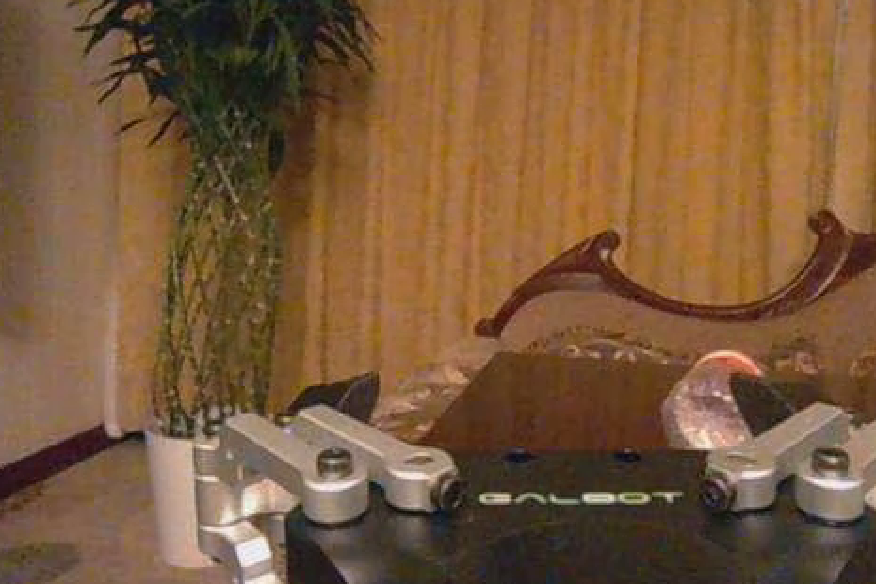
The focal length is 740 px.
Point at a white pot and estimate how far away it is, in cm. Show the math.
Location: (166, 498)
Endpoints: (166, 436), (187, 566)
Size in the image = sqrt((187 - 166)**2 + (566 - 436)**2) = 132 px
Actual size ~ 33.2 cm
Distance = focal length * actual size / size in the image = 740 * 33.2 / 132 = 186.1 cm
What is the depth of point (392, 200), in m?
2.591
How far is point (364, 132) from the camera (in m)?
2.589
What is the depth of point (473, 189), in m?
2.563
